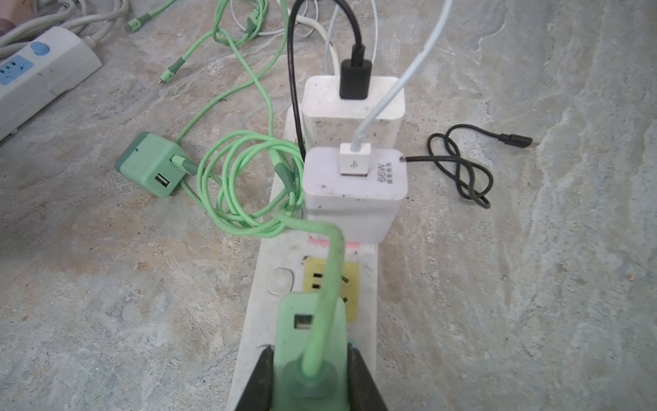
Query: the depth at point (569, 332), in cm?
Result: The depth is 17.0 cm.
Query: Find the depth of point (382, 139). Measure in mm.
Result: About 159 mm.
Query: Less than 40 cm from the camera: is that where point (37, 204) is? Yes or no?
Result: Yes.
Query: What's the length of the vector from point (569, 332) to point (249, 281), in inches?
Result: That's roughly 8.9 in.
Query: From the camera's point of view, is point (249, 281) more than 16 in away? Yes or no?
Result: No.
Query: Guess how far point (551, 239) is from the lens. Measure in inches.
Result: It's about 7.8 in away.
